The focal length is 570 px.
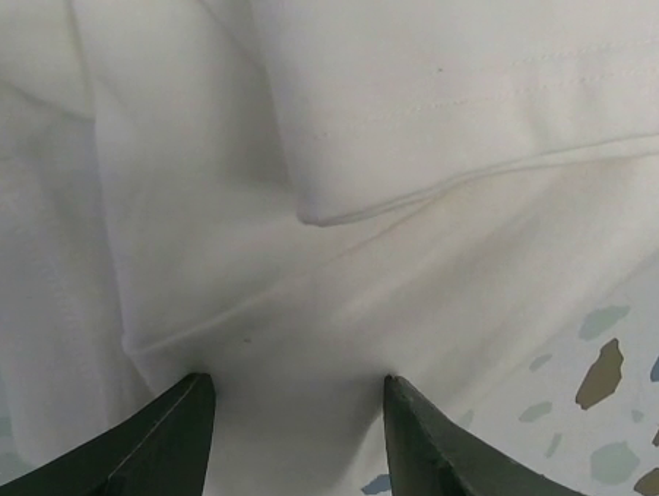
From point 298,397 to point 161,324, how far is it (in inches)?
1.66

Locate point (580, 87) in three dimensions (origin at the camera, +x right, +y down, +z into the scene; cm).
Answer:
(5.9, -3.7, 13.5)

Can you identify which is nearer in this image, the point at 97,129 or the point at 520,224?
the point at 97,129

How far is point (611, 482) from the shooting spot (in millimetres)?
205

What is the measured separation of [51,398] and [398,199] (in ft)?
0.33

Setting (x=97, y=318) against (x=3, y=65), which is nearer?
(x=3, y=65)

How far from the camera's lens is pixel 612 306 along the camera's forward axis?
0.564ft

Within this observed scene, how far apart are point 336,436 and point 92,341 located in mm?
72

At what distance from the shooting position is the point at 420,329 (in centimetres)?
15.4

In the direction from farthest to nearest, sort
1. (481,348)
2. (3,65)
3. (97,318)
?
(481,348) > (97,318) > (3,65)

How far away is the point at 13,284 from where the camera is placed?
5.03 inches

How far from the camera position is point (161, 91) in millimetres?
121

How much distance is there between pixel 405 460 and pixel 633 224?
96mm

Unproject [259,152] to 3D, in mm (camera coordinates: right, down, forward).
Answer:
(-16, -21, 130)

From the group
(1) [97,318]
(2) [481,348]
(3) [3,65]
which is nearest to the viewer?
(3) [3,65]

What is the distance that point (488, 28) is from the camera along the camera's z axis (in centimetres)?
12.5

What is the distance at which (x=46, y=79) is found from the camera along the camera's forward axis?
11.5 centimetres

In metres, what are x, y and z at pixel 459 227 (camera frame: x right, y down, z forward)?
(0.033, -0.005, 0.147)

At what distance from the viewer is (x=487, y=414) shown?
7.00 inches

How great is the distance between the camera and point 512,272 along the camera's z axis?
0.15 meters

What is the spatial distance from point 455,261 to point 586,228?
3.7 cm

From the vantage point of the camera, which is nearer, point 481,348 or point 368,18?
point 368,18

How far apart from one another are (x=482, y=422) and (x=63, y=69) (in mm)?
151
